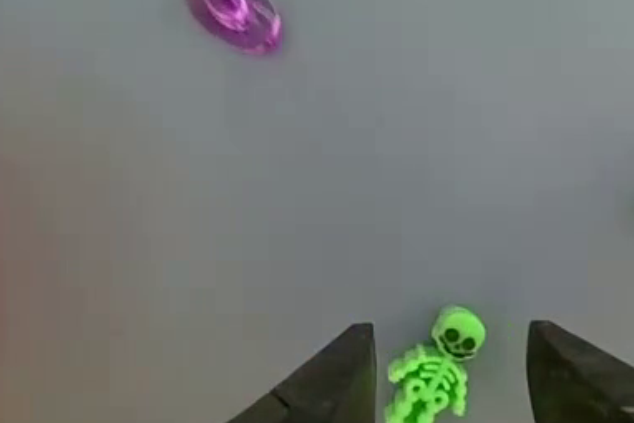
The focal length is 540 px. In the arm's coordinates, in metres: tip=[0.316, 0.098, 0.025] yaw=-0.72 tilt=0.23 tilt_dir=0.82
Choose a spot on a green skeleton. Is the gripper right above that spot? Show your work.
Green skeleton: at (432, 377)
Going straight down, the gripper lands at: (441, 329)
Gap right in the picture ≈ -0.002 m
Gap up in the picture ≈ -0.011 m
Picture right, in the arm's axes = (cos(yaw), sin(yaw)) = (cos(-0.72), sin(-0.72)) = (0.752, -0.659)
Picture up, in the arm's axes = (-sin(yaw), cos(yaw)) = (0.659, 0.752)
Move = gap right · picture right + gap up · picture up = -0.002 · (0.752, -0.659) + (-0.011) · (0.659, 0.752) = (-0.009, -0.007) m
New position = tip + move = (0.316, 0.098) + (-0.009, -0.007) = (0.307, 0.091) m
Length of the move = √((-0.009)² + (-0.007)²) = 0.011 m
Lined up (within 0.02 m)? 0.011 < 0.02, so yes
